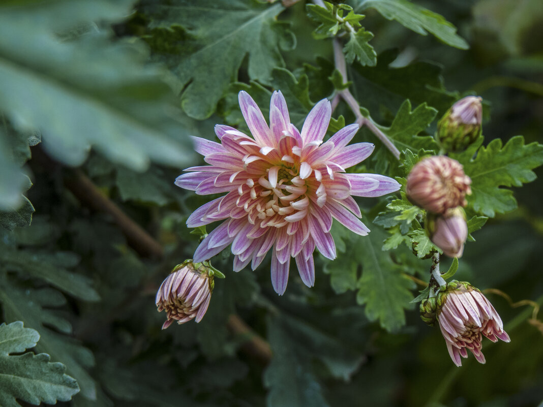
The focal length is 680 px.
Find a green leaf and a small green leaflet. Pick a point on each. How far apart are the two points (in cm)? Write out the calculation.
Green leaf: pixel (372, 278), depth: about 20.3 cm
Small green leaflet: pixel (360, 48), depth: about 18.9 cm
Offset across the image: about 6.6 cm
Depth offset = 20.3 - 18.9 = 1.4 cm
Total distance = sqrt(offset across the image^2 + depth offset^2) = sqrt(6.6^2 + 1.4^2) = 6.7 cm
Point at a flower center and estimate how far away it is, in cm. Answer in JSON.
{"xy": [275, 197], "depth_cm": 18.0}
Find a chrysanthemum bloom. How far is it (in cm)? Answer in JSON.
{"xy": [279, 189], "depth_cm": 18.2}
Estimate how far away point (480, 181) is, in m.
0.195
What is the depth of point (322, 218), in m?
0.175
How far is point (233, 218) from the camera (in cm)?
17.8
